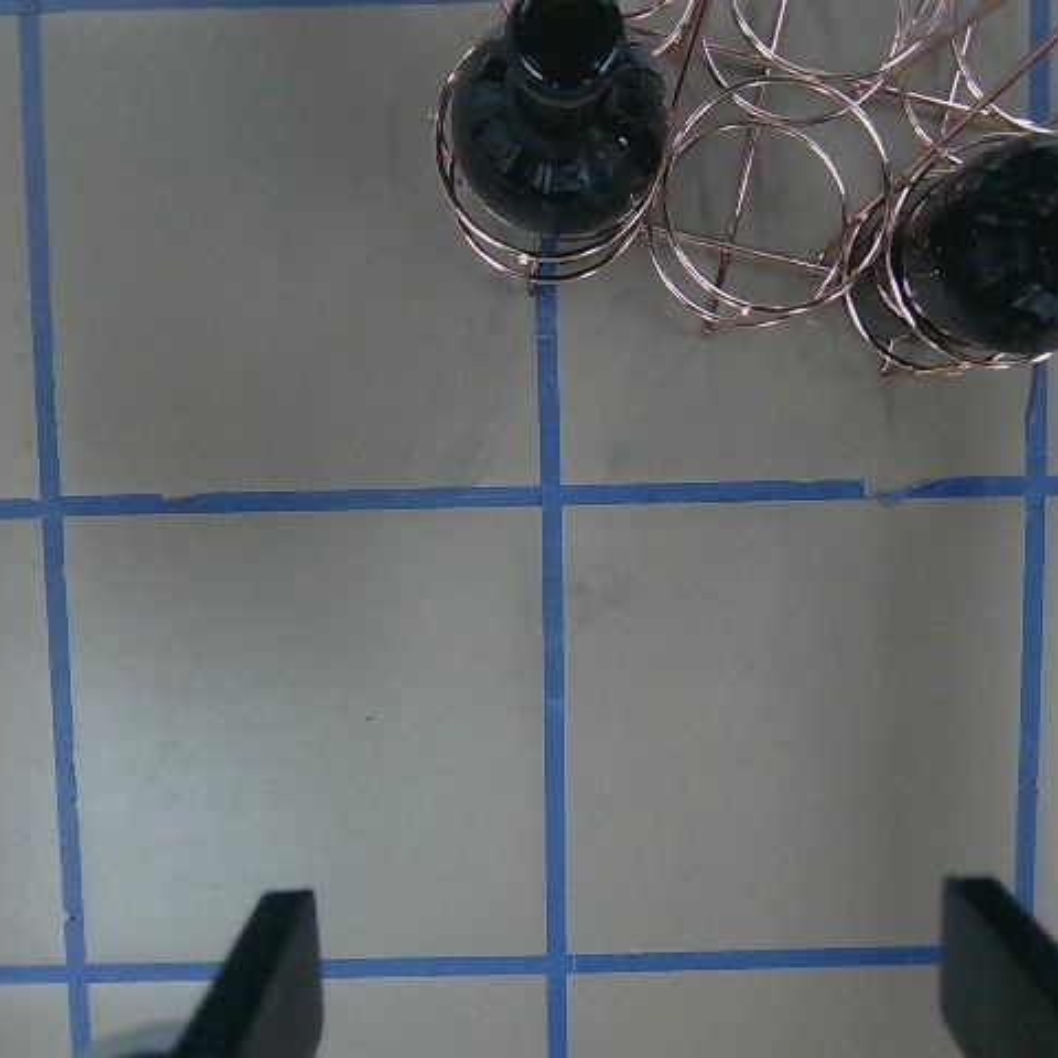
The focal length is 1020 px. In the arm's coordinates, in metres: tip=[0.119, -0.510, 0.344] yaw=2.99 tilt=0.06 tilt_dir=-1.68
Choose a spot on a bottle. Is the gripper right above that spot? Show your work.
Bottle: pixel (558, 100)
Going straight down, the gripper lands at: (576, 627)
Offset right in the image ≈ -0.007 m
Offset up in the image ≈ 0.158 m
Image right, in the arm's axes = (cos(yaw), sin(yaw)) = (cos(2.99), sin(2.99)) = (-0.989, 0.151)
Image up, in the arm's axes = (-sin(yaw), cos(yaw)) = (-0.151, -0.989)
Move = offset right × image right + offset up × image up = -0.007 × (-0.989, 0.151) + 0.158 × (-0.151, -0.989) = (-0.017, -0.157) m
Target = tip + move = (0.119, -0.510) + (-0.017, -0.157) = (0.102, -0.667) m
Length of the move = √((-0.017)² + (-0.157)²) = 0.158 m
Lined up (within 0.02 m)? 0.158 ≥ 0.02, so no
